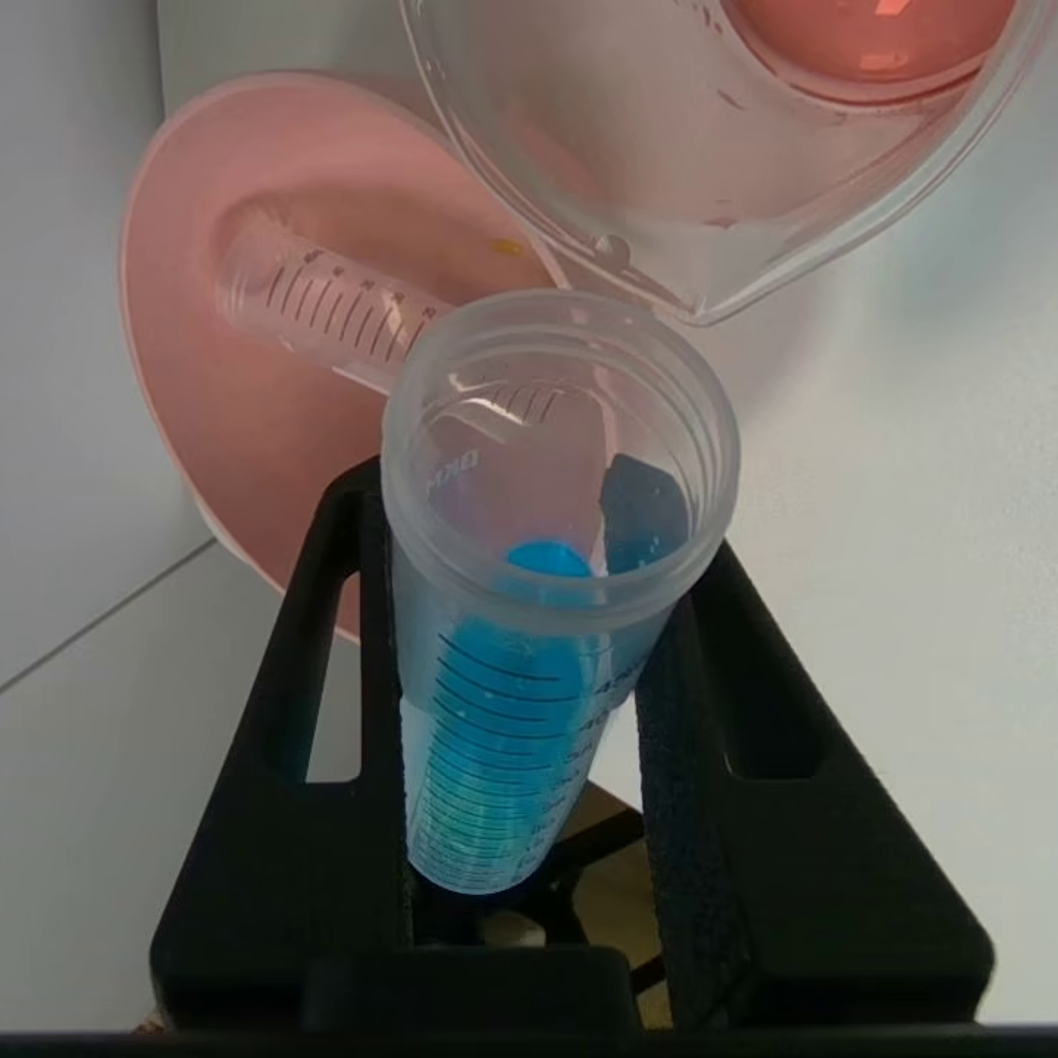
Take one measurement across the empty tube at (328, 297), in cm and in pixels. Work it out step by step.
Real size ≈ 2.8 cm
Edge pixels: (300, 353), (348, 259)
Size in the image = √((348 - 300)² + (353 - 259)²) = 106 px
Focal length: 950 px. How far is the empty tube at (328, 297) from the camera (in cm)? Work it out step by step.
Depth = focal length · real size / size in the image = 950 · 2.8 / 106 = 25.1 cm
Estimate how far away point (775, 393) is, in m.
0.249
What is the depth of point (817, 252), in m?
0.117
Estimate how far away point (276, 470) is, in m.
0.291
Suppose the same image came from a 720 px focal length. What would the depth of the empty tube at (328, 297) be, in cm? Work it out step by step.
Depth = focal length · real size / size in the image = 720 · 2.8 / 106 = 19.0 cm
